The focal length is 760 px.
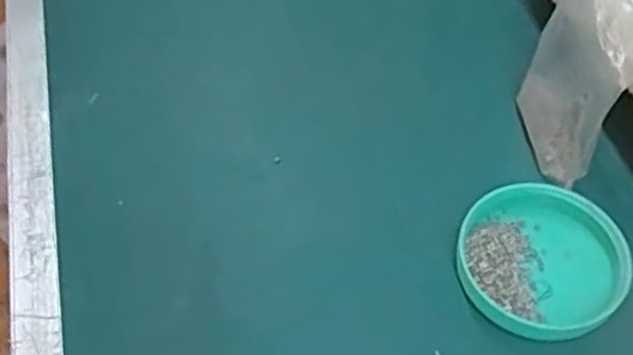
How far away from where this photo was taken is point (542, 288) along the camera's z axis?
30.5 centimetres

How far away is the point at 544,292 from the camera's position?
30.4cm

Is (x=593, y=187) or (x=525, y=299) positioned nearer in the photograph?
(x=525, y=299)

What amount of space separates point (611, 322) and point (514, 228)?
0.172 ft

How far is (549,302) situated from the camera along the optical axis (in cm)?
30.2

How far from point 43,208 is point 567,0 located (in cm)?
23.7

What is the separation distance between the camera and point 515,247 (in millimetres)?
314

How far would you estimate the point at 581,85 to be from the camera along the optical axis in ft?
1.032

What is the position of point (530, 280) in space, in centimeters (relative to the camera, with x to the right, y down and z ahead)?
(8.6, 4.1, 30.5)

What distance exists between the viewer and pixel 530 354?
292 mm

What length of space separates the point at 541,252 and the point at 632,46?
90mm

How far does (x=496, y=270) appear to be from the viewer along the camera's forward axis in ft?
1.006

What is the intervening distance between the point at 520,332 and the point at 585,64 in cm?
11.1

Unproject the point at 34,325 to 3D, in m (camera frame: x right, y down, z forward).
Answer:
(-0.110, 0.058, 0.291)

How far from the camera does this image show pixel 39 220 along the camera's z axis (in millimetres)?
320

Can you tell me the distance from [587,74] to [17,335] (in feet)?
0.816

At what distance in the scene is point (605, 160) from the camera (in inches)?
13.55

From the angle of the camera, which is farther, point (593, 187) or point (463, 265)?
point (593, 187)

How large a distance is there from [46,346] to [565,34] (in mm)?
246

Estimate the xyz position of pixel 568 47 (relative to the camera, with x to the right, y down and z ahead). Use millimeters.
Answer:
(106, -55, 321)

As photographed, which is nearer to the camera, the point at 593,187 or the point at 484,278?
the point at 484,278
